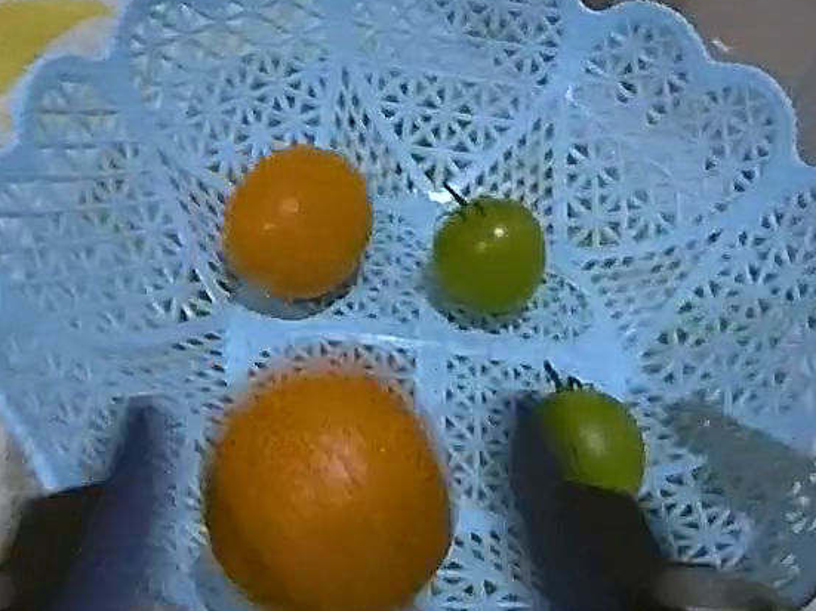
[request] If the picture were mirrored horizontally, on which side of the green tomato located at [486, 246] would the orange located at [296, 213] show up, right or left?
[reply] right
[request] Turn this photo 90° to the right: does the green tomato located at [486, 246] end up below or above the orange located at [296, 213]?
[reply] below
